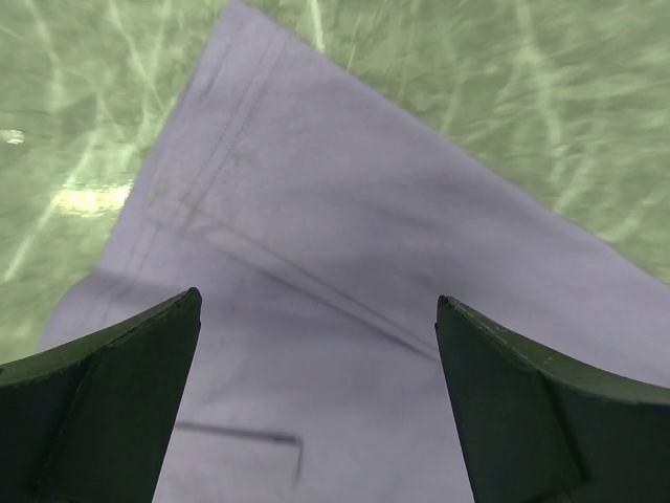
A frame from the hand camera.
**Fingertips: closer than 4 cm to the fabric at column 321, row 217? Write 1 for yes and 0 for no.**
0

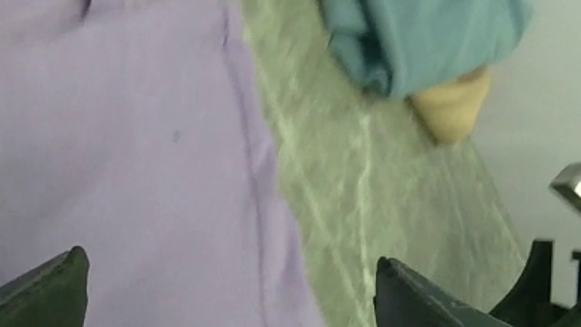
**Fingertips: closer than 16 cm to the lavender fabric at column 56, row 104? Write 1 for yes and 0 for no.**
1

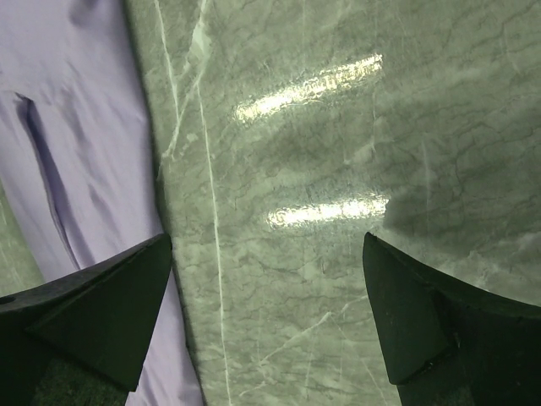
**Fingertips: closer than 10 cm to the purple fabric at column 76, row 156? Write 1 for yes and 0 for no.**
0

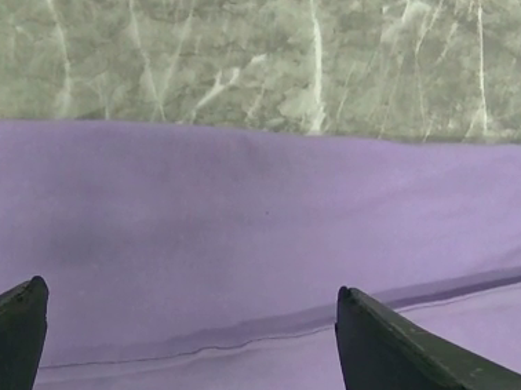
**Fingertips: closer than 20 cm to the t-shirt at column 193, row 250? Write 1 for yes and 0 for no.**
1

